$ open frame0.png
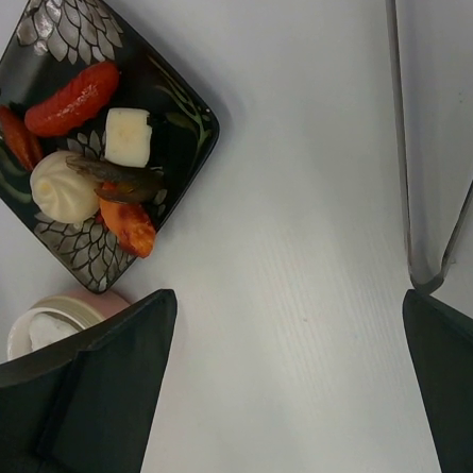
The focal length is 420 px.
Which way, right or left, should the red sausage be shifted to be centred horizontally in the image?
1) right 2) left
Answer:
1
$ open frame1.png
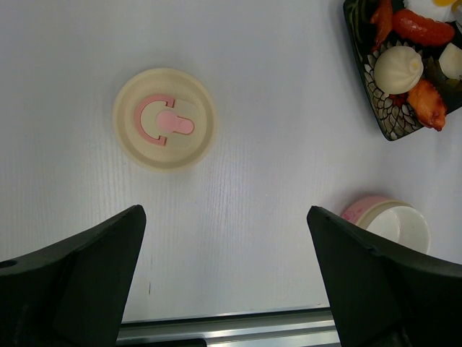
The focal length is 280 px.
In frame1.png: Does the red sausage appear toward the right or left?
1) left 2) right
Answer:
2
